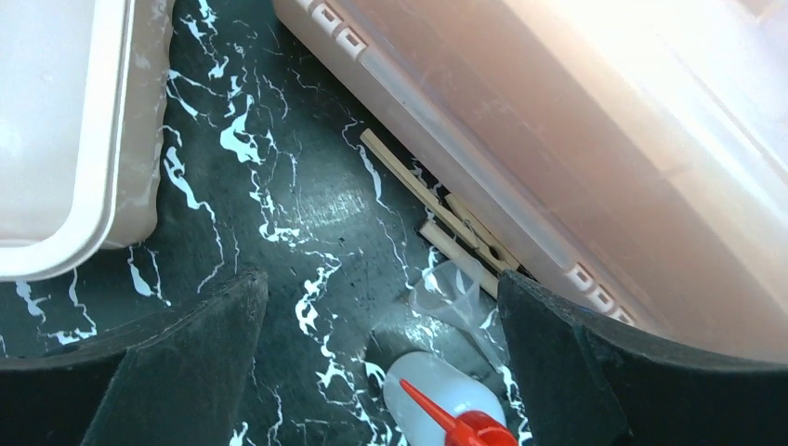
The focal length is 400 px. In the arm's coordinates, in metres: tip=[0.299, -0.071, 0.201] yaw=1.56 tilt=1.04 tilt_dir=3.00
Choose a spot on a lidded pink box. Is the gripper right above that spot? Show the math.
Lidded pink box: pixel (558, 139)
Spot straight below the gripper: (333, 280)
Offset right in the picture ~ 0.089 m
Offset up in the picture ~ 0.064 m
Picture right, in the arm's axes = (cos(yaw), sin(yaw)) = (cos(1.56), sin(1.56)) = (0.011, 1.000)
Picture up, in the arm's axes = (-sin(yaw), cos(yaw)) = (-1.000, 0.011)
Move = offset right * picture right + offset up * picture up = 0.089 * (0.011, 1.000) + 0.064 * (-1.000, 0.011) = (-0.063, 0.090) m
New position = tip + move = (0.299, -0.071) + (-0.063, 0.090) = (0.236, 0.019) m
Distance to move = sqrt((-0.063)**2 + 0.090**2) = 0.110 m
Lined up (within 0.02 m)? 0.110 >= 0.02, so no
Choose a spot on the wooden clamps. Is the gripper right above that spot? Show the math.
Wooden clamps: pixel (455, 228)
Spot straight below the gripper: (333, 280)
Offset right in the picture ~ 0.102 m
Offset up in the picture ~ 0.044 m
Picture right, in the arm's axes = (cos(yaw), sin(yaw)) = (cos(1.56), sin(1.56)) = (0.011, 1.000)
Picture up, in the arm's axes = (-sin(yaw), cos(yaw)) = (-1.000, 0.011)
Move = offset right * picture right + offset up * picture up = 0.102 * (0.011, 1.000) + 0.044 * (-1.000, 0.011) = (-0.043, 0.102) m
New position = tip + move = (0.299, -0.071) + (-0.043, 0.102) = (0.256, 0.031) m
Distance to move = sqrt((-0.043)**2 + 0.102**2) = 0.111 m
Lined up (within 0.02 m)? 0.111 >= 0.02, so no
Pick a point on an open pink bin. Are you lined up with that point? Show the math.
Open pink bin: pixel (56, 139)
Spot straight below the gripper: (333, 280)
Offset right in the picture ~ -0.208 m
Offset up in the picture ~ 0.102 m
Picture right, in the arm's axes = (cos(yaw), sin(yaw)) = (cos(1.56), sin(1.56)) = (0.011, 1.000)
Picture up, in the arm's axes = (-sin(yaw), cos(yaw)) = (-1.000, 0.011)
Move = offset right * picture right + offset up * picture up = -0.208 * (0.011, 1.000) + 0.102 * (-1.000, 0.011) = (-0.104, -0.207) m
New position = tip + move = (0.299, -0.071) + (-0.104, -0.207) = (0.195, -0.278) m
Distance to move = sqrt((-0.104)**2 + (-0.207)**2) = 0.232 m
Lined up (within 0.02 m)? 0.232 >= 0.02, so no
